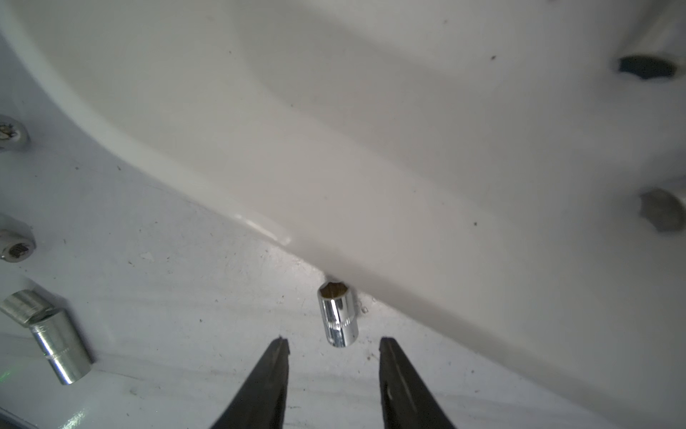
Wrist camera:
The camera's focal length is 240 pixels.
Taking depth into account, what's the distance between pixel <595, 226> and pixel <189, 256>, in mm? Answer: 191 mm
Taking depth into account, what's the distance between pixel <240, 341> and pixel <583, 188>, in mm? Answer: 183 mm
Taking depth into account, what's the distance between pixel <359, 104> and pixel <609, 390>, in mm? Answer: 173 mm
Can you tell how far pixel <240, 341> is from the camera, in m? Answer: 0.148 m
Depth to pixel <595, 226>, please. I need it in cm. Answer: 9.6 cm
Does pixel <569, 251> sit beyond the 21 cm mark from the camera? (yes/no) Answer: no
